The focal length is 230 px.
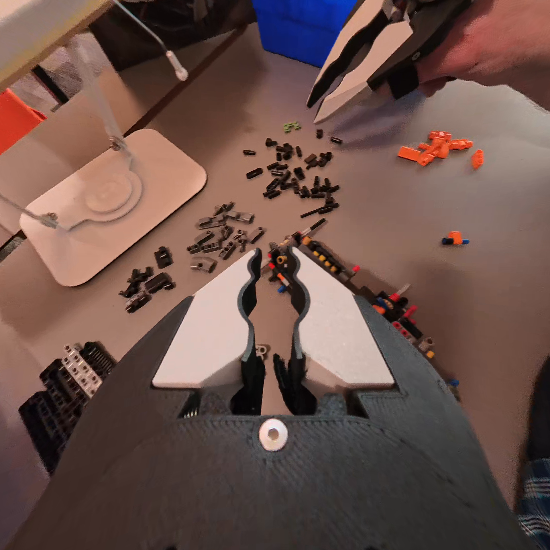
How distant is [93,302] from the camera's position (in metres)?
0.27

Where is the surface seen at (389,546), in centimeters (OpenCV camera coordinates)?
(1.8, 4.3, 3.6)

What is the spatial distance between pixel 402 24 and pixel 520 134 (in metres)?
0.24

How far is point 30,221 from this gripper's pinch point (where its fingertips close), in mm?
368

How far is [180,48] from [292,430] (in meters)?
0.62

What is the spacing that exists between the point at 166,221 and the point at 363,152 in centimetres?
27.7

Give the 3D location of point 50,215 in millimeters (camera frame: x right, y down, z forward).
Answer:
(-272, -72, 280)

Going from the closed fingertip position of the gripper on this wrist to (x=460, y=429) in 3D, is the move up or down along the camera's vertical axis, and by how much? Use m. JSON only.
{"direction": "down", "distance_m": 0.051}

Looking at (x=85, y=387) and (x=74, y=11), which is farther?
(x=85, y=387)

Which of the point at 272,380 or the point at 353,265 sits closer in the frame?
the point at 272,380

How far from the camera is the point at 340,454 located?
1.82 inches

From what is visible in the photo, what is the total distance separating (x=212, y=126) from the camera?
352 mm

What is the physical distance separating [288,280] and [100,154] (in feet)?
1.17

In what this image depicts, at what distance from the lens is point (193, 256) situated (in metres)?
0.28

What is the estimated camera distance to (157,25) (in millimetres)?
396

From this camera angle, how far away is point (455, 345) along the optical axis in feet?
0.72

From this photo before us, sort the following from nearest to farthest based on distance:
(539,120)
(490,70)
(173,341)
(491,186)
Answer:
1. (173,341)
2. (490,70)
3. (491,186)
4. (539,120)

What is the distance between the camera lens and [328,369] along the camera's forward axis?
66 mm

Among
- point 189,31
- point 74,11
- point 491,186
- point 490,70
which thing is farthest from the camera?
point 189,31

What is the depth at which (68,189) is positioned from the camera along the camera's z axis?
325mm

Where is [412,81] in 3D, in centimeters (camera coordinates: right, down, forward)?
(12.5, -17.6, 21.0)

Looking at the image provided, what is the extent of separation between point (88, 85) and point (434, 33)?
32.2 cm

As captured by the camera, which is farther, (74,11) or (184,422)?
(74,11)

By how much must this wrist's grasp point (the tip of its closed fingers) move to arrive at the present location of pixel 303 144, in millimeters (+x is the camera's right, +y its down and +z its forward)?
(40, -168, 172)

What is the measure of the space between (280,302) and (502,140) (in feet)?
1.16

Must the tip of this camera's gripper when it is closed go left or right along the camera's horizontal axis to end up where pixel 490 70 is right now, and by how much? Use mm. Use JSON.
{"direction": "right", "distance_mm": 187}

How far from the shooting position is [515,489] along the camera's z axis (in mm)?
178
